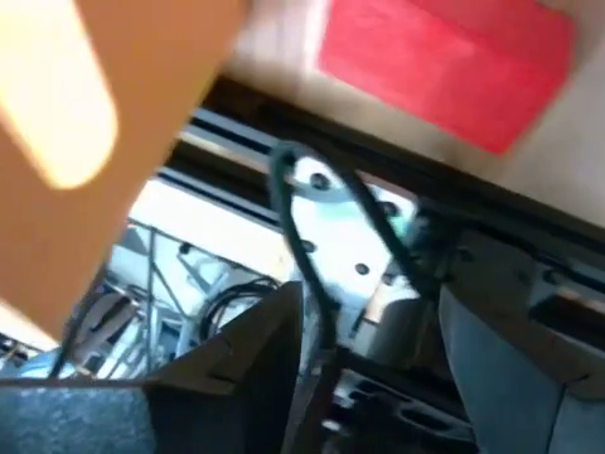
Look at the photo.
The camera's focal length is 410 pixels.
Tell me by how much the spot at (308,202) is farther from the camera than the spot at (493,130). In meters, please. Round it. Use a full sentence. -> Along the viewing axis, the spot at (308,202) lies beyond the spot at (493,130) by 0.07 m.
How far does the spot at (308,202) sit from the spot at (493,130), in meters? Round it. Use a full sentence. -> As the crow flies, the spot at (493,130) to the spot at (308,202) is 0.09 m.
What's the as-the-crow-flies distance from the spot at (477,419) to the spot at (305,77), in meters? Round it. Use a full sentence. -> A straight line from the spot at (477,419) to the spot at (305,77) would be 0.13 m long.
